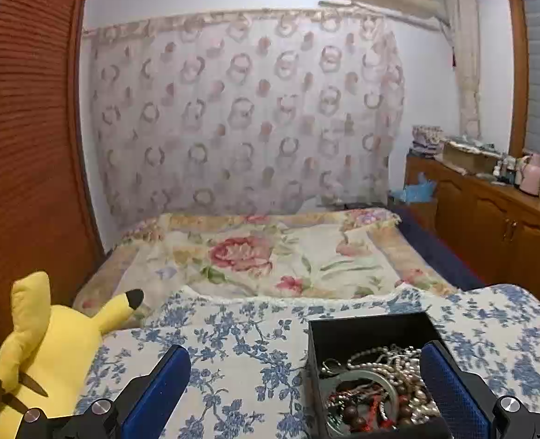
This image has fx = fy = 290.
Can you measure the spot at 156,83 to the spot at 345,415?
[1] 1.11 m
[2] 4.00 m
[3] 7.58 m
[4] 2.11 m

4

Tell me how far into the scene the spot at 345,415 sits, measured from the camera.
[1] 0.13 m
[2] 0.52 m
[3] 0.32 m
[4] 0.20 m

4

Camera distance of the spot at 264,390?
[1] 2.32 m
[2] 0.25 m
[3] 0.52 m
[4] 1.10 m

2

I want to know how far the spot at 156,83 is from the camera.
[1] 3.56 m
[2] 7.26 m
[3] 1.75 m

3

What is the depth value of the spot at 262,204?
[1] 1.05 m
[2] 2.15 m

2

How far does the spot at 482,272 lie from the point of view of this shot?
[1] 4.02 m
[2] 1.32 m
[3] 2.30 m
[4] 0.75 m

2

